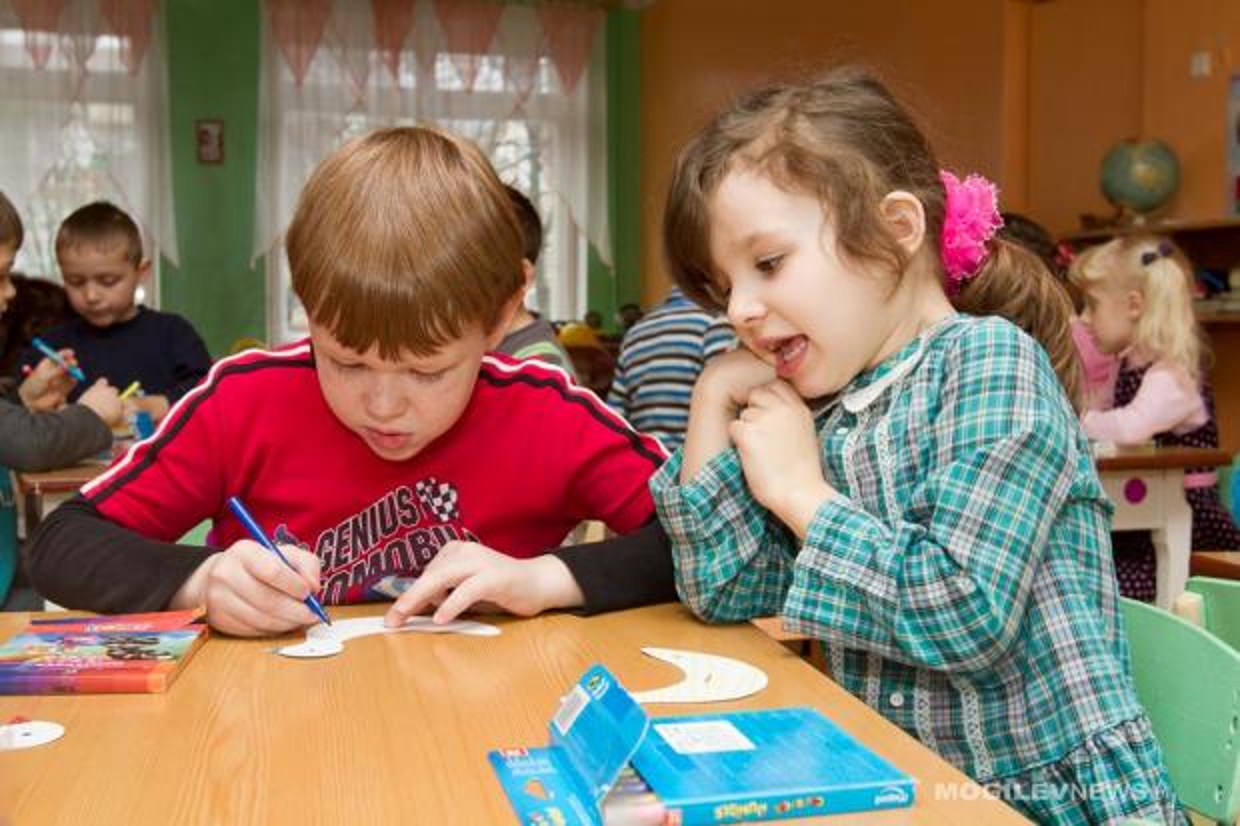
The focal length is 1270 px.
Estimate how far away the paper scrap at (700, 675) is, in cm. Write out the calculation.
Edges: (631, 692), (761, 691)
Real size: about 9.0 cm
Size in the image = sqrt((761 - 631)^2 + (692 - 691)^2) = 130 px
Depth = focal length * real size / size in the image = 1270 * 9.0 / 130 = 87.9 cm
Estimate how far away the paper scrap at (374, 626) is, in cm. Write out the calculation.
Edges: (277, 654), (496, 626)
Real size: about 18.0 cm
Size in the image = sqrt((496 - 277)^2 + (654 - 626)^2) = 221 px
Depth = focal length * real size / size in the image = 1270 * 18.0 / 221 = 103.4 cm
